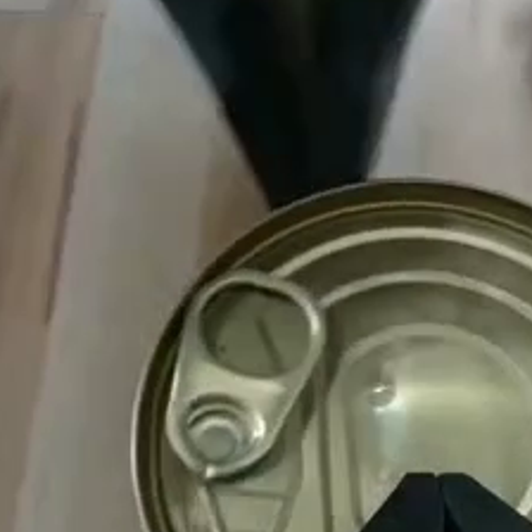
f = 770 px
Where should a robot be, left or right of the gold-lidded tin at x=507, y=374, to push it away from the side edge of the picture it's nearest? right
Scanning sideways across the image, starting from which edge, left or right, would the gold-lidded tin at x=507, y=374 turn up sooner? right
